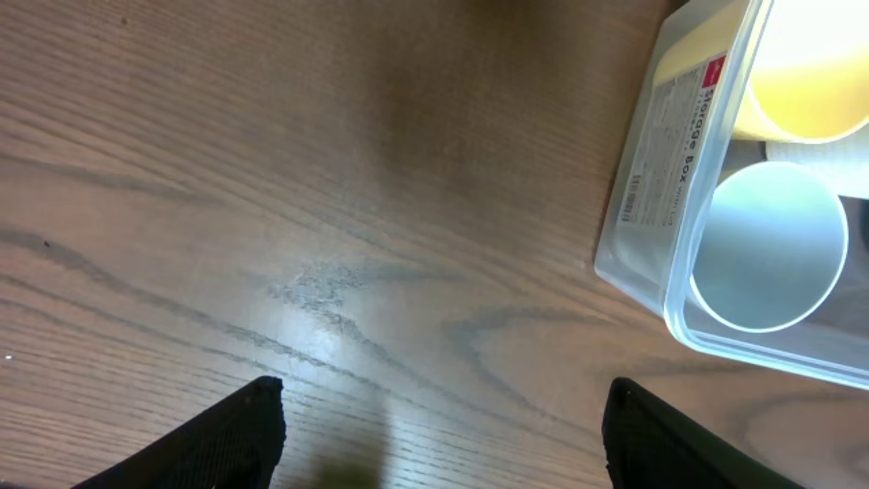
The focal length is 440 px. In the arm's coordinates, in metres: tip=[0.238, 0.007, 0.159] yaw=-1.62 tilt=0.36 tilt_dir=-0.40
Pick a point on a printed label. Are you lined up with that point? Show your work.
Printed label: at (668, 147)
Spot straight below the gripper: (399, 268)
Offset right in the picture ≈ 0.123 m
Offset up in the picture ≈ 0.068 m
Picture right, in the arm's axes = (cos(yaw), sin(yaw)) = (cos(-1.62), sin(-1.62)) = (-0.049, -0.999)
Picture up, in the arm's axes = (-sin(yaw), cos(yaw)) = (0.999, -0.049)
Move = offset right × picture right + offset up × picture up = 0.123 × (-0.049, -0.999) + 0.068 × (0.999, -0.049) = (0.062, -0.126) m
New position = tip + move = (0.238, 0.007) + (0.062, -0.126) = (0.300, -0.119) m
Length of the move = √(0.062² + (-0.126)²) = 0.140 m
Lined up (within 0.02 m)? 0.140 ≥ 0.02, so no
